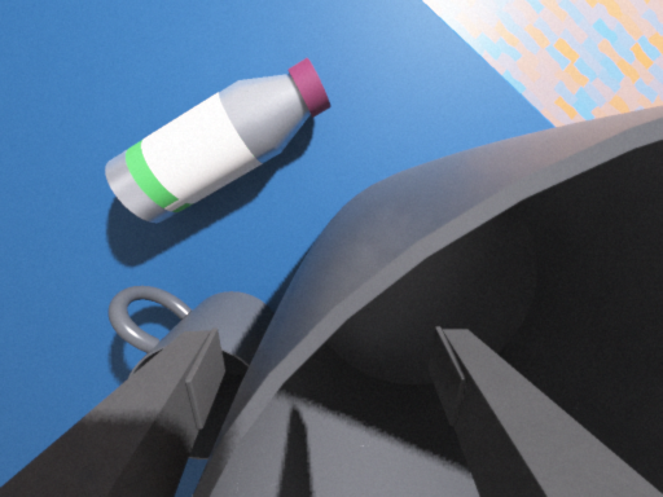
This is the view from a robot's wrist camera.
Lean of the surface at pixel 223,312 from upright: 3 degrees
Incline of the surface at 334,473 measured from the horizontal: 85 degrees
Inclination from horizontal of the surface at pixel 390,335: 0 degrees
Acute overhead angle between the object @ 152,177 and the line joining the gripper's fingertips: 29 degrees
